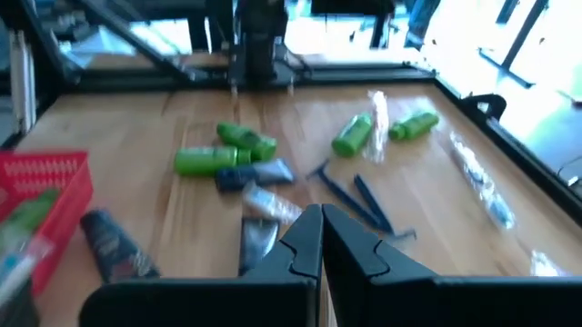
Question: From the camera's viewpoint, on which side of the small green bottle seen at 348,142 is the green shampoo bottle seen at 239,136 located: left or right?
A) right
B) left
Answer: B

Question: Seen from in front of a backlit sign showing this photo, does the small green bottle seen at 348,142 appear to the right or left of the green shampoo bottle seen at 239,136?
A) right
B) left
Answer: A

